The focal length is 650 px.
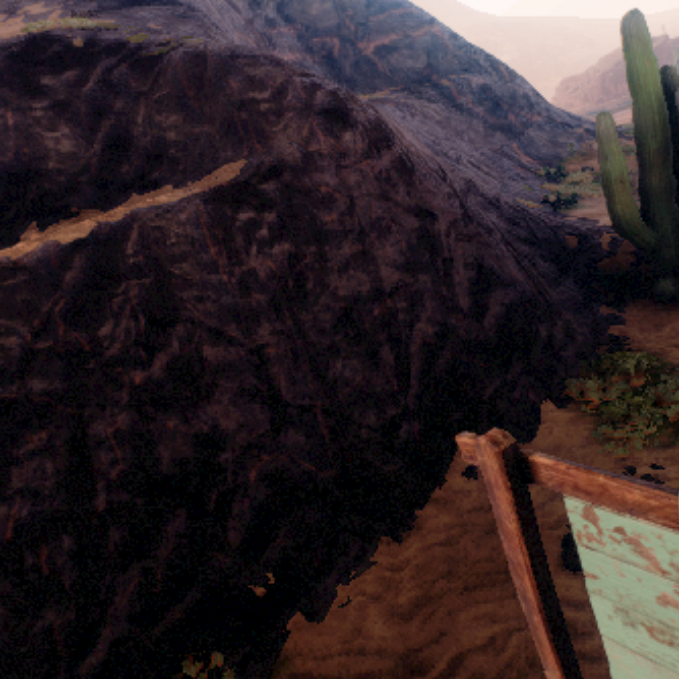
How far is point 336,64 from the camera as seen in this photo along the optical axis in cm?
2467

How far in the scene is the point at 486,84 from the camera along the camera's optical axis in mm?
25112

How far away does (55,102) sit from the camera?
8844 millimetres

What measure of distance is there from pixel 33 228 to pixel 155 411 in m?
3.37

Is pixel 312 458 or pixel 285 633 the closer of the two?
pixel 285 633

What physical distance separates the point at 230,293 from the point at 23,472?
2741mm

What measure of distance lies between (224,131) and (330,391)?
4.21 metres

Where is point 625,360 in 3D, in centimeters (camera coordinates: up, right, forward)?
(-25, 349, 840)

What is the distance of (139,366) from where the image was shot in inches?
239

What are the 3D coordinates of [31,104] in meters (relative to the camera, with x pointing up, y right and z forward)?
(3.33, -4.38, 8.78)

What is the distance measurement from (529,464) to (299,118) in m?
6.92

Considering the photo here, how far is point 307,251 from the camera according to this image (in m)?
7.67

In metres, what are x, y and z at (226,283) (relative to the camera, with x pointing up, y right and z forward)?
(0.61, -1.24, 6.89)

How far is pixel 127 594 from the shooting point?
5036 millimetres

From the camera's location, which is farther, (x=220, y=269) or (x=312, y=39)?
(x=312, y=39)

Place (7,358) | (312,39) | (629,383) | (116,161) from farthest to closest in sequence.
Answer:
(312,39)
(116,161)
(629,383)
(7,358)

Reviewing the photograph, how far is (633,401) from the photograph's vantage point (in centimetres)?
724

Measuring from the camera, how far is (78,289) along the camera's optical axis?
6.19m

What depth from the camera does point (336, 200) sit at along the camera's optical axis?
26.8 ft

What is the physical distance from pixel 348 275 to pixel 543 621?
5.21 metres

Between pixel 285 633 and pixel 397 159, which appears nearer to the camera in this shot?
pixel 285 633

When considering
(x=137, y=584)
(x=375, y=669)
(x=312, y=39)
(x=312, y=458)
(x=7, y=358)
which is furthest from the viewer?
(x=312, y=39)

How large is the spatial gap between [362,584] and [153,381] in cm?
264
